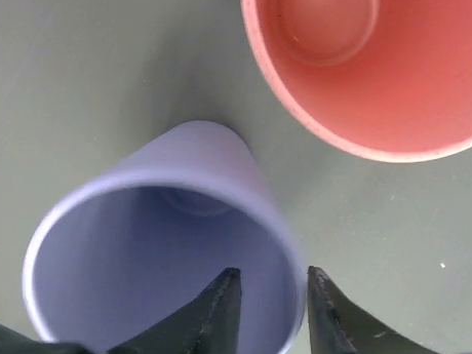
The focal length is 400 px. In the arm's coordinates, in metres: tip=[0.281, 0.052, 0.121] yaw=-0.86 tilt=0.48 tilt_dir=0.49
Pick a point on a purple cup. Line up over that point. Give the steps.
Purple cup: pixel (133, 244)
Spot straight below the gripper: (272, 276)
Offset right in the picture: about -0.059 m
Offset up in the picture: about -0.003 m
Picture right, in the arm's axes = (cos(yaw), sin(yaw)) = (cos(-0.86), sin(-0.86)) = (0.652, -0.758)
Picture up, in the arm's axes = (-sin(yaw), cos(yaw)) = (0.758, 0.652)
Move = offset right * picture right + offset up * picture up = -0.059 * (0.652, -0.758) + (-0.003) * (0.758, 0.652) = (-0.041, 0.043) m
Target = tip + move = (0.281, 0.052) + (-0.041, 0.043) = (0.240, 0.095) m
Distance to move = sqrt((-0.041)^2 + 0.043^2) = 0.059 m
Already lined up (within 0.02 m)? 0.059 >= 0.02, so no
